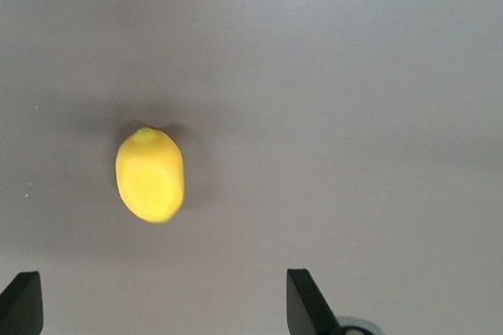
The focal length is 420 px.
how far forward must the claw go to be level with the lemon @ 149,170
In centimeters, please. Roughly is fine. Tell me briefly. Depth-wise, along the approach, the lemon @ 149,170 lies in front of the fingers by 20 centimeters.
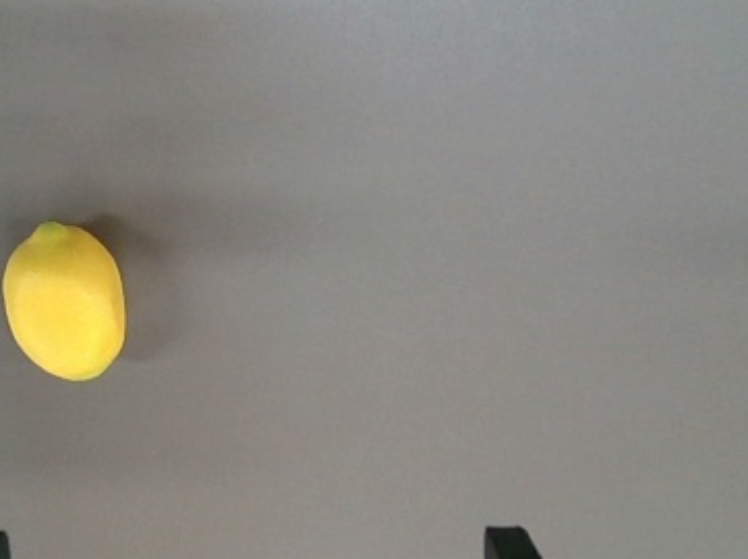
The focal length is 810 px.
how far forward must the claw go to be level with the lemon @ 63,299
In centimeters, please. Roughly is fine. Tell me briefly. Depth-wise, along the approach, the lemon @ 63,299 lies in front of the fingers by 26 centimeters.
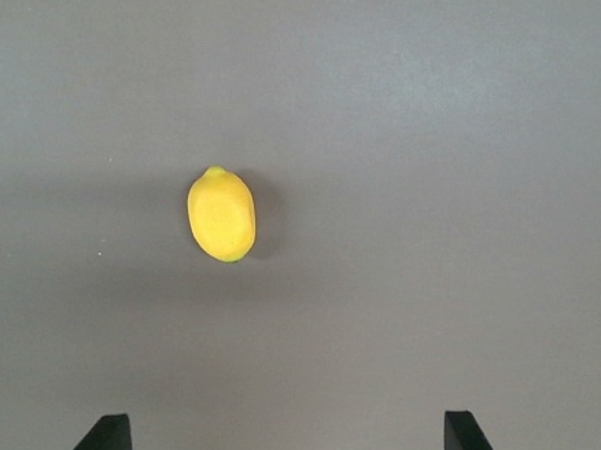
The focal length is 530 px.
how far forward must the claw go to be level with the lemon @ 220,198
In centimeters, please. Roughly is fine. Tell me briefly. Depth-wise, along the approach, the lemon @ 220,198 lies in front of the fingers by 33 centimeters.
